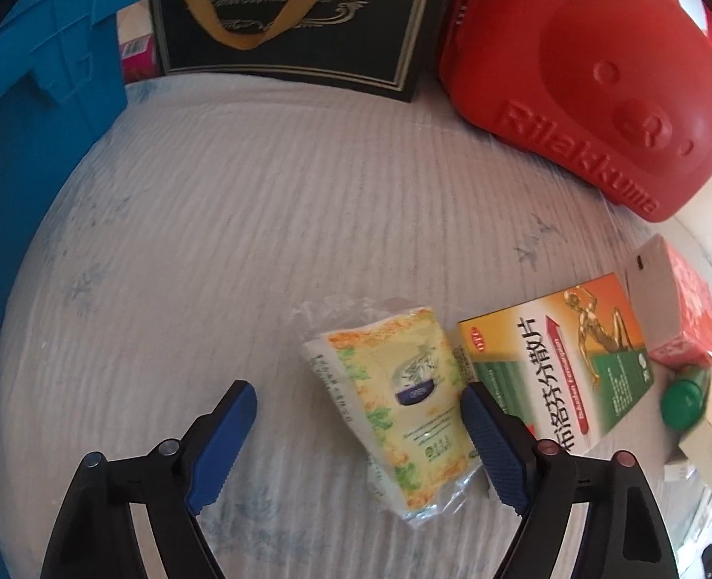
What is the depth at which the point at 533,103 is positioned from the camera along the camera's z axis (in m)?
0.161

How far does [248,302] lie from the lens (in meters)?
0.133

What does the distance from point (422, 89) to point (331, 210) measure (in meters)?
0.193

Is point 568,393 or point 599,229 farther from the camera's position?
point 599,229

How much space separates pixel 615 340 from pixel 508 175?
14.6 cm

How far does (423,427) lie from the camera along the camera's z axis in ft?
0.315

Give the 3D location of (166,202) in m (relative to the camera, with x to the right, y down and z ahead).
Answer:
(-0.116, -0.054, 0.154)

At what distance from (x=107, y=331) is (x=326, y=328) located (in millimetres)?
116

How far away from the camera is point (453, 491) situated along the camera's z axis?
0.329ft

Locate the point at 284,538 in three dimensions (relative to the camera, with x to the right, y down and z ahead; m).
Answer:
(-0.030, 0.100, 0.089)

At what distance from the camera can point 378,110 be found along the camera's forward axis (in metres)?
0.219

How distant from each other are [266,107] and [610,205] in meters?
0.338

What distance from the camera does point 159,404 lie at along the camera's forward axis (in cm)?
10.6

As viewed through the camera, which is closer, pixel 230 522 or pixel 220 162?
pixel 230 522

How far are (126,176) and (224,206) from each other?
0.327 feet

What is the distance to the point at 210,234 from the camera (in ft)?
0.482

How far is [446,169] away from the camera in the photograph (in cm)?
19.3

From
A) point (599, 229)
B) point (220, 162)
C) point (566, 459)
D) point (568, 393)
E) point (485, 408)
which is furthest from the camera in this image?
point (599, 229)

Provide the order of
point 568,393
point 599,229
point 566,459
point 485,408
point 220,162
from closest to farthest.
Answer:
point 566,459 < point 485,408 < point 568,393 < point 220,162 < point 599,229

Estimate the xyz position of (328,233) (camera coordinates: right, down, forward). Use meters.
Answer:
(-0.015, -0.029, 0.155)

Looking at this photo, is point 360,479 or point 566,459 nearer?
point 566,459

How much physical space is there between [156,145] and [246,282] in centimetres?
15.6

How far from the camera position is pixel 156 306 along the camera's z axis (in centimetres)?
12.6
